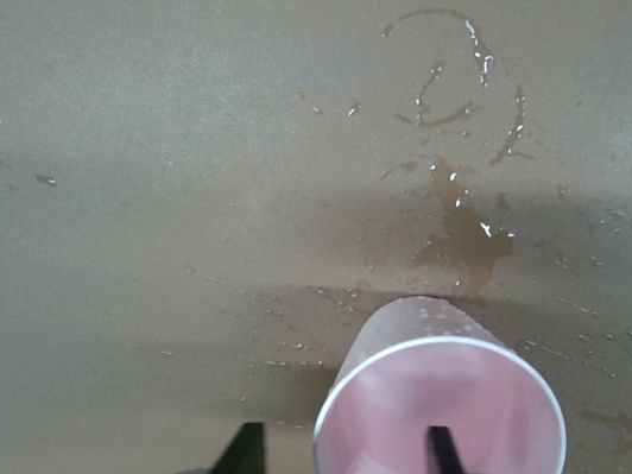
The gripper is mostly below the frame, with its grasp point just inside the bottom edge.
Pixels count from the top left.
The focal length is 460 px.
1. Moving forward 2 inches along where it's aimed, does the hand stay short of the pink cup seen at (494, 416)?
No
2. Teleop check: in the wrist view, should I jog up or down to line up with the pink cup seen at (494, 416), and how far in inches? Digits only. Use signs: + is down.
-0.4
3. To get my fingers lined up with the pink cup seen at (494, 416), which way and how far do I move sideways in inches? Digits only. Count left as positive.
-2.3
